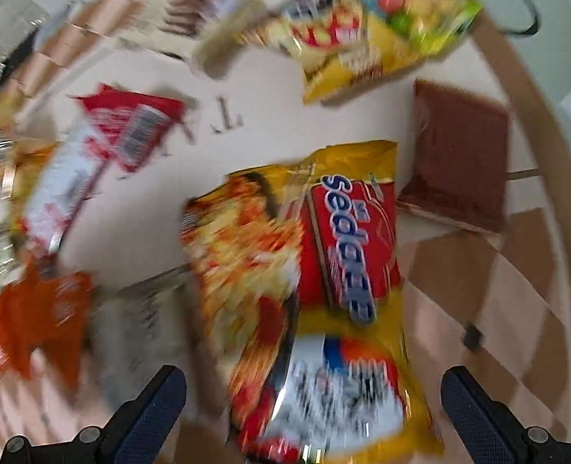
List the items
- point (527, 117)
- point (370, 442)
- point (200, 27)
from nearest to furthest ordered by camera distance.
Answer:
point (370, 442) → point (527, 117) → point (200, 27)

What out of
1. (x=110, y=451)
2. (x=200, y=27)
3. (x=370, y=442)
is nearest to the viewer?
(x=110, y=451)

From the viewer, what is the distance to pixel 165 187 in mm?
181

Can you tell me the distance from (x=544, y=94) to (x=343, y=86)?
0.151 m

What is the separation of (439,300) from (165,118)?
202mm

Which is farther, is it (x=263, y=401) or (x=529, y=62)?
(x=529, y=62)

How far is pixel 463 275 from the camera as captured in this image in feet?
0.475

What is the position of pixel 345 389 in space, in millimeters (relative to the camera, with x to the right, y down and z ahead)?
(25, 65, 115)

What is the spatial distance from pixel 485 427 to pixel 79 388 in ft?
0.832

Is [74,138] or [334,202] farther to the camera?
[74,138]

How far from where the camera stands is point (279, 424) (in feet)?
0.379

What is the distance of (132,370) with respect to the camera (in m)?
0.157

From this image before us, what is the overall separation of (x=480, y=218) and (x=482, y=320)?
56 millimetres

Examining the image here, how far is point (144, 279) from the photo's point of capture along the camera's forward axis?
6.90 inches

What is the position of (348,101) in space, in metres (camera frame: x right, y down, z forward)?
(0.035, -0.077, 0.168)

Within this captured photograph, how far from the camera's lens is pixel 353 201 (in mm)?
130

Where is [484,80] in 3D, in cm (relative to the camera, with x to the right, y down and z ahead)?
(12.6, -10.8, 15.7)

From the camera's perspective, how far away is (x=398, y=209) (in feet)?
0.512

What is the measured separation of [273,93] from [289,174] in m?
0.072

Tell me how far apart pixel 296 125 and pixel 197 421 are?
18.6 cm

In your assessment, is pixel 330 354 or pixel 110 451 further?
pixel 330 354

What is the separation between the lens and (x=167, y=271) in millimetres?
173

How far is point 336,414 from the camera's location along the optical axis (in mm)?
114
